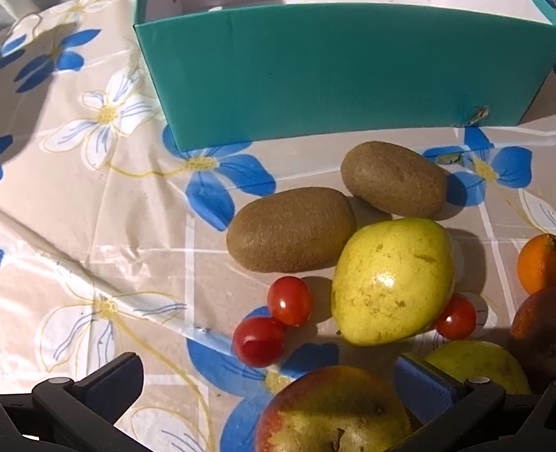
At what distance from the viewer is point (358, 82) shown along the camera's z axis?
236 millimetres

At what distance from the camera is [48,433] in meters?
0.076

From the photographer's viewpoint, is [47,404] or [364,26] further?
[364,26]

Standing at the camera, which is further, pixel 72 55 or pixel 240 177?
pixel 72 55

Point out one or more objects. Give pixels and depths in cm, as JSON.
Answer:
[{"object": "teal box", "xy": [351, 72], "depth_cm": 22.6}, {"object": "yellow-green pear", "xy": [393, 282], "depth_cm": 17.1}, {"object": "flowered tablecloth", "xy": [67, 240], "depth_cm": 24.3}, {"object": "red-yellow apple", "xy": [332, 414], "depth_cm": 14.1}]

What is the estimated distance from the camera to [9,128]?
30.2cm

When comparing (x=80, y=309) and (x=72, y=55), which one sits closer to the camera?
(x=80, y=309)

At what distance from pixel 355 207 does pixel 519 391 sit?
14.7 cm

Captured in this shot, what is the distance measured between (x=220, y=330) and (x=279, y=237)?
0.207 feet

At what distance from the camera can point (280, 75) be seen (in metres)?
0.224

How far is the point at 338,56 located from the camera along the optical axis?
21.4 cm

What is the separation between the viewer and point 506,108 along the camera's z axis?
0.266 m

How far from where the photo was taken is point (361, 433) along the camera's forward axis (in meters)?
0.137

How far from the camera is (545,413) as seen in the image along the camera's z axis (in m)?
0.067

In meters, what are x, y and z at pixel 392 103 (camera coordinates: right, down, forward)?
(0.079, -0.085, 0.255)

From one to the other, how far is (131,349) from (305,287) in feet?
0.348

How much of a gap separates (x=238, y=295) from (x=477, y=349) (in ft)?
0.437

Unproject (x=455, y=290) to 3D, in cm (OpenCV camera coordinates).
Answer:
(10.9, 3.7, 22.2)
